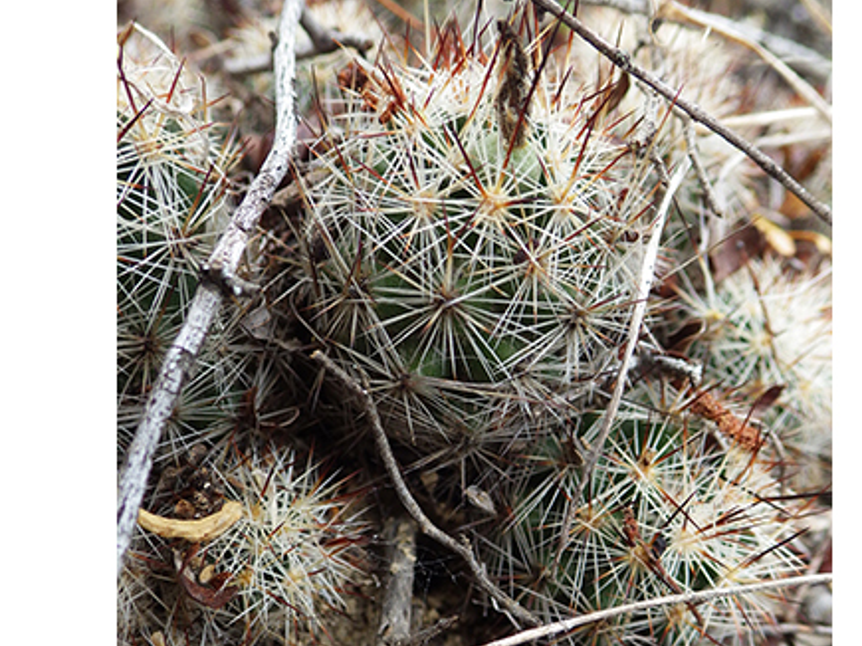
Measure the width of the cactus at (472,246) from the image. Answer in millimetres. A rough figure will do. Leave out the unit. 55
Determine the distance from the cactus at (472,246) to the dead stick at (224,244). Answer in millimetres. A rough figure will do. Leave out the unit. 32
